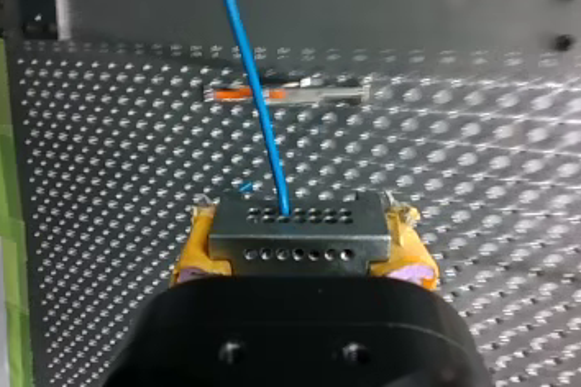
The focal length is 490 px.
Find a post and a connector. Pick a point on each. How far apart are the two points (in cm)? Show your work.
Post: at (329, 94), depth: about 36.6 cm
Connector: at (299, 232), depth: about 12.0 cm
Gap in the image plane: about 8.8 cm
Depth gap = 36.6 - 12.0 = 24.6 cm
Total distance = sqrt(gap in the image plane^2 + depth gap^2) = sqrt(8.8^2 + 24.6^2) = 26.1 cm
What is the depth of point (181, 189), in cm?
44.3
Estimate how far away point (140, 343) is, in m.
0.076
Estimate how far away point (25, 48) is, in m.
0.486
